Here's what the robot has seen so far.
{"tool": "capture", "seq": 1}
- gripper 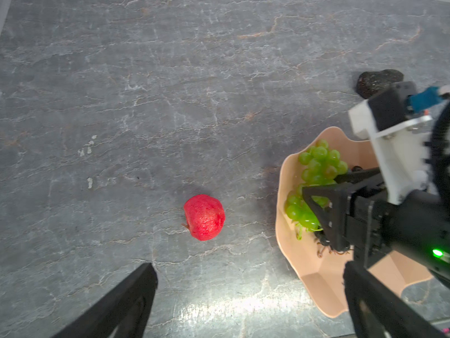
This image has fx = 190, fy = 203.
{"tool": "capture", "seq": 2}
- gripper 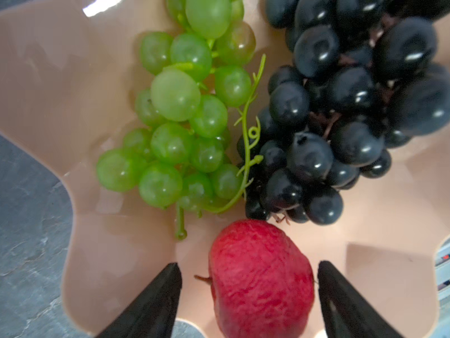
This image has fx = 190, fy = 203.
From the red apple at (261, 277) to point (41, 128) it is 11 centimeters.
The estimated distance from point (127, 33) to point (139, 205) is 8 centimeters.
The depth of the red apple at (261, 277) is 8 centimeters.
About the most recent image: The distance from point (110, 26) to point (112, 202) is 8 centimeters.
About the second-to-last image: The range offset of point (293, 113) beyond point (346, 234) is 19 centimeters.
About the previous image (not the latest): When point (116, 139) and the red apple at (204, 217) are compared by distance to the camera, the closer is the red apple at (204, 217).
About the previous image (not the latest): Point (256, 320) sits 28 centimeters from the camera.
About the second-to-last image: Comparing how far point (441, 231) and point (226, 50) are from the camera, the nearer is point (441, 231).
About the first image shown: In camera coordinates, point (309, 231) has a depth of 29 centimeters.
